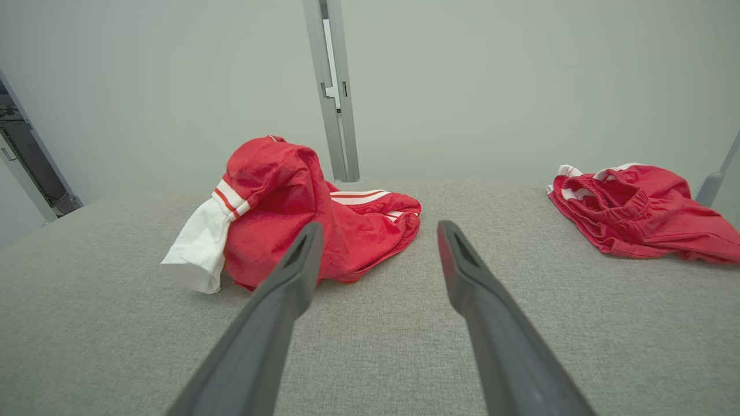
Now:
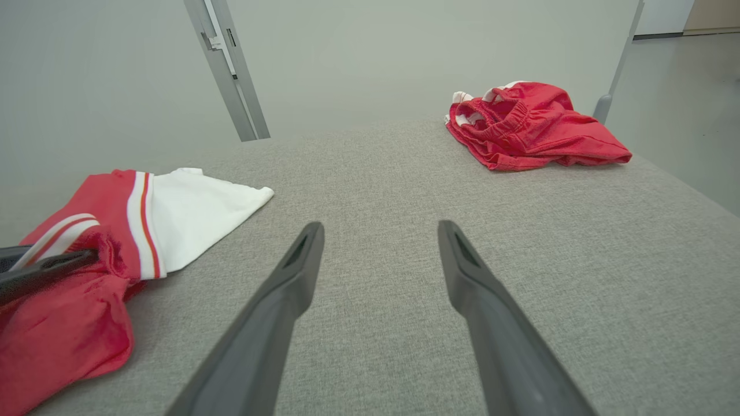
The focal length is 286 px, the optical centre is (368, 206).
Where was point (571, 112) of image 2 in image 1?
[690, 201]
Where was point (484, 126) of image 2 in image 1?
[597, 206]
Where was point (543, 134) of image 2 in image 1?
[662, 224]
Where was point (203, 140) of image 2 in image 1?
hidden
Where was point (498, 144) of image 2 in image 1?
[613, 227]
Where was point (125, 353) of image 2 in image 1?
hidden
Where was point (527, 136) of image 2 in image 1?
[647, 226]
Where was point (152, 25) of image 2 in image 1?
[282, 73]
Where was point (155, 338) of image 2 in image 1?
[290, 360]
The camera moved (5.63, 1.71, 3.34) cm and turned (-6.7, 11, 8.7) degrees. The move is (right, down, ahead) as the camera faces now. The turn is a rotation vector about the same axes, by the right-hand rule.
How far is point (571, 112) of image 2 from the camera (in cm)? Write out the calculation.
In image 1: (690, 201)
Lens distortion: too large to triangulate
Depth ≈ 33.4 cm
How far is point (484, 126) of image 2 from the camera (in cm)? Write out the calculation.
In image 1: (597, 206)
Lens distortion: small
With the camera's turn undone = (597, 206) rotated by (6.7, -11, -8.7) degrees = (516, 147)
Shift in x = 516 − 484 = 32 px
Pixels from centre = 516 − 368 = 148 px
Depth = (focal length × move right − pixels from centre × move ahead) / shift = (286 × 5.63 − 148 × 3.34) / 32 = (1610.18 − 494.32) / 32 = 1115.86 / 32 = 34.9 cm
